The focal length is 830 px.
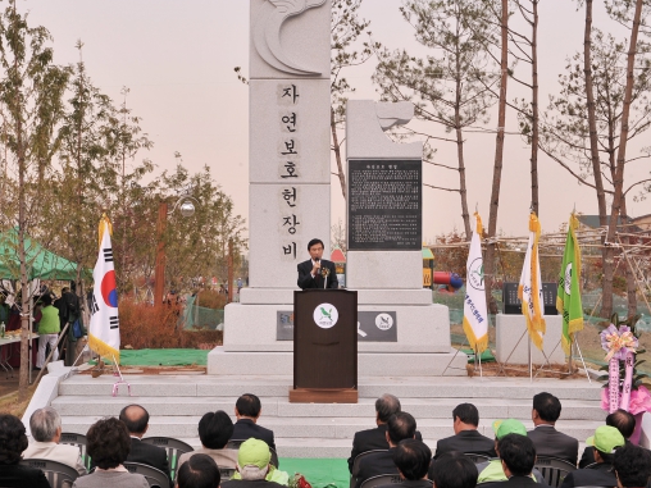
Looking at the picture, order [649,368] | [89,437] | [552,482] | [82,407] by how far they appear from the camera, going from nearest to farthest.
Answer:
[89,437], [552,482], [82,407], [649,368]

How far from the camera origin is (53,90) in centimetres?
1234

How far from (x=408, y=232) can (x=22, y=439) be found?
334 inches

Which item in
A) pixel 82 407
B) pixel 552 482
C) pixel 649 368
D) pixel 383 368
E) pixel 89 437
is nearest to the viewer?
pixel 89 437

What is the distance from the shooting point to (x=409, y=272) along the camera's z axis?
12314 millimetres

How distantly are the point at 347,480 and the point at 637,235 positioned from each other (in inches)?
476

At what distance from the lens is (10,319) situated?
55.3ft

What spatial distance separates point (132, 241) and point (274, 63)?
8.97m

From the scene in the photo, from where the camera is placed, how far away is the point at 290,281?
12332mm

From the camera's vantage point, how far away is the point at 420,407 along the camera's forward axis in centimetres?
970

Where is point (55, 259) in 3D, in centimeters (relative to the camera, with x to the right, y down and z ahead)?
(-467, 27, 1422)

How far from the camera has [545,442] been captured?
18.7ft

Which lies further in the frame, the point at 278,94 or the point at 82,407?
the point at 278,94

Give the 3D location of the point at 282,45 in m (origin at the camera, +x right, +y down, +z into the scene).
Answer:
(-0.65, -3.02, 12.55)

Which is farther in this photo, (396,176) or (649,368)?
(649,368)

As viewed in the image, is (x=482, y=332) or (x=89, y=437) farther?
(x=482, y=332)

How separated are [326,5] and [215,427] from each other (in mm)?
9115

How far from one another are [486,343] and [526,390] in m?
1.02

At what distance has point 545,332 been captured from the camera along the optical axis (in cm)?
1181

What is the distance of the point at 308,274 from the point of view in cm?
1035

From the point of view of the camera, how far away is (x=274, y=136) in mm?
12460

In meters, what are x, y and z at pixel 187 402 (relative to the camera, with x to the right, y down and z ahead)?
(-1.63, 1.88, 9.78)

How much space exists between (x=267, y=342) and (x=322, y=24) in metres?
4.91
